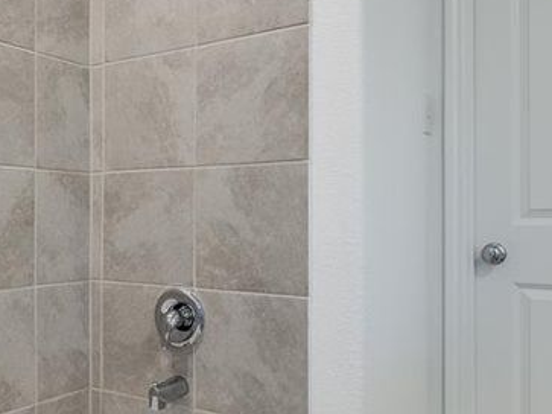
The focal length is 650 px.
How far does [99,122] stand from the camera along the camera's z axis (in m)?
1.88

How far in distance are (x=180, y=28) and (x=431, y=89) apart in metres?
0.79

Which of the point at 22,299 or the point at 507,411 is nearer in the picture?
the point at 22,299

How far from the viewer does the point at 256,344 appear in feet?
5.50

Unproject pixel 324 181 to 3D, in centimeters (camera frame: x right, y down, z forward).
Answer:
(10, -6, 161)

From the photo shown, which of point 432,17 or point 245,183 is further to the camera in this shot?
point 432,17

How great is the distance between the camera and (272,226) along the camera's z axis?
165 centimetres

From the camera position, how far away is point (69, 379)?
181cm

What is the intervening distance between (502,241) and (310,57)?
3.01 ft

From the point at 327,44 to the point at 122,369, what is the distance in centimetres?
105

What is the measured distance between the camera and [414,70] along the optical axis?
1.95 metres

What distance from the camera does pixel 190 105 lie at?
1.75 meters

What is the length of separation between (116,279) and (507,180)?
1205 mm

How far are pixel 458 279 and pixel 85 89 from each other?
1256 millimetres

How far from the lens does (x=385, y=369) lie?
1706 millimetres

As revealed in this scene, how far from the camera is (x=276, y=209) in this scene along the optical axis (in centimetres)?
165

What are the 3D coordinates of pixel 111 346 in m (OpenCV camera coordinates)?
(-0.48, 0.41, 1.87)

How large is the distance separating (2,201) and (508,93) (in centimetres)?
151

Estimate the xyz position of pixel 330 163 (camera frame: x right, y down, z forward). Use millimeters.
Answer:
(117, -101, 1604)

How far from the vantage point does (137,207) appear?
1.82 metres
